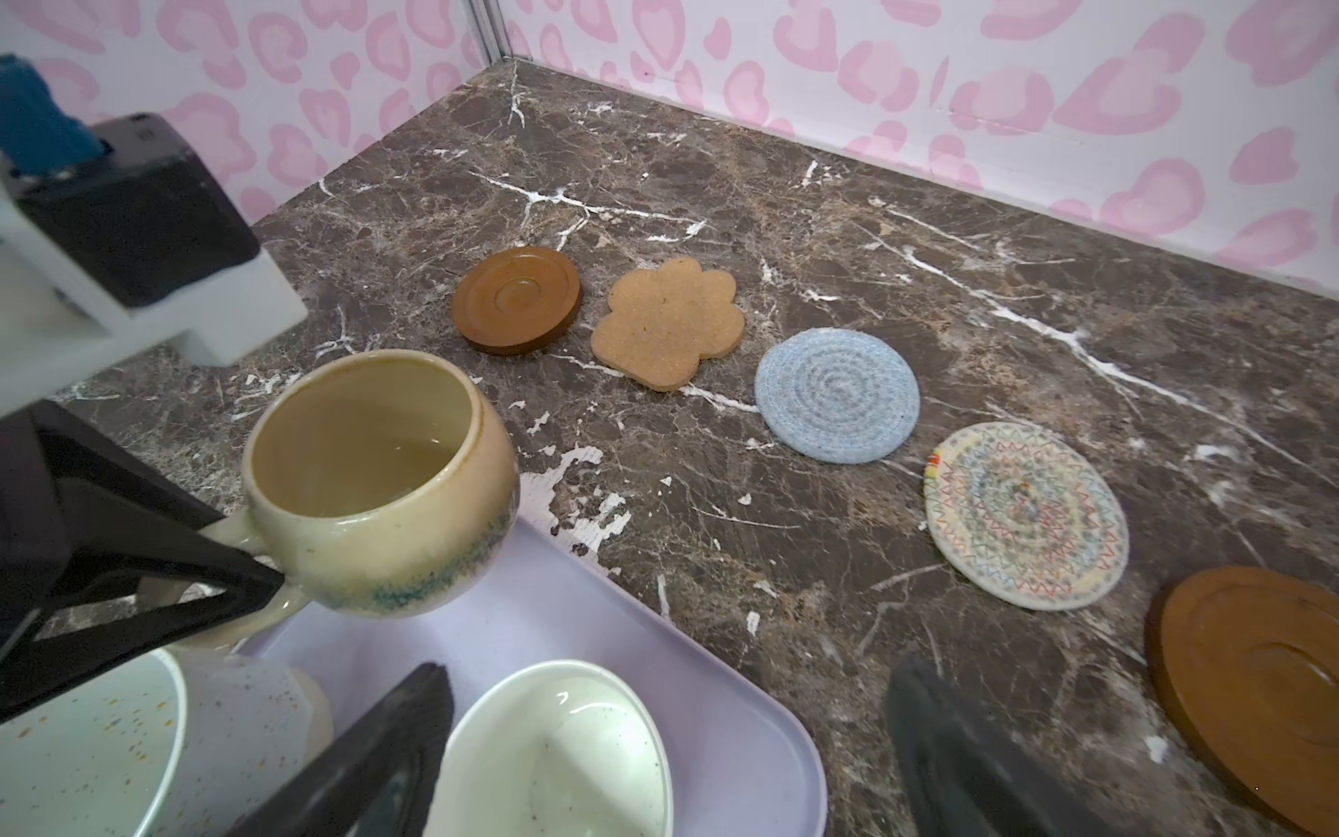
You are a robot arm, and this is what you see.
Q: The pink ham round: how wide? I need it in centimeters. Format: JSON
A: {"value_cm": null}
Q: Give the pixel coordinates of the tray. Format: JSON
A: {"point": [579, 602]}
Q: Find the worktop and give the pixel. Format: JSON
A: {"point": [797, 217]}
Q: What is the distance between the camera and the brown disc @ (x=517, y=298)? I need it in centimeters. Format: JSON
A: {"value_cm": 39.7}
